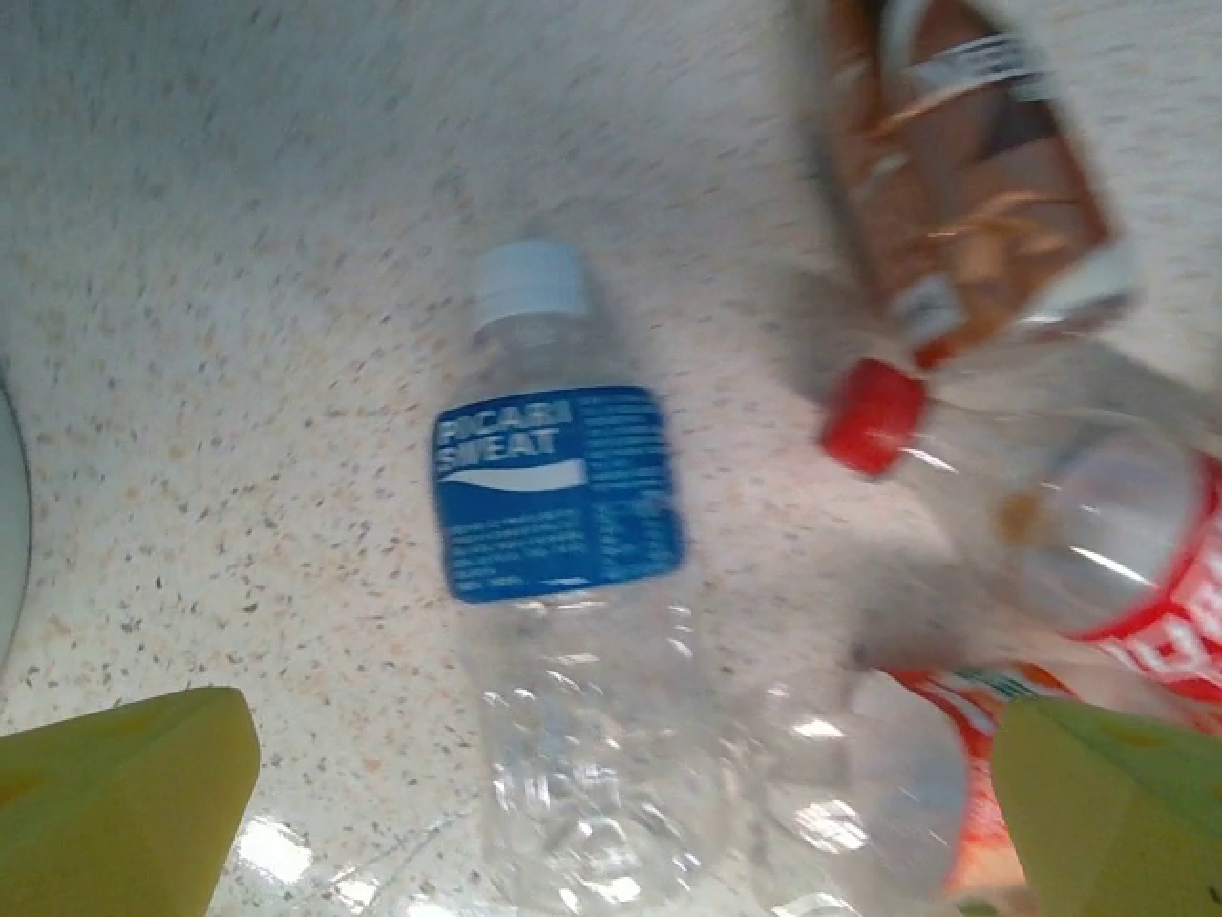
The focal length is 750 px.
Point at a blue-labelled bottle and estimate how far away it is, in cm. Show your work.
Pixel: (558, 501)
Edge pixels: (453, 592), (684, 559)
Size in the image = sqrt((684 - 453)**2 + (592 - 559)**2) = 233 px
True size ~ 5.5 cm
Distance from the camera = focal length * true size / size in the image = 750 * 5.5 / 233 = 17.7 cm
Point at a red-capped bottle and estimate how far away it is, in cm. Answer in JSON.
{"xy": [1117, 554], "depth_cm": 17.7}
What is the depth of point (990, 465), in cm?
21.0
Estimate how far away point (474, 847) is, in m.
0.220
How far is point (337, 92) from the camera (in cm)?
23.4
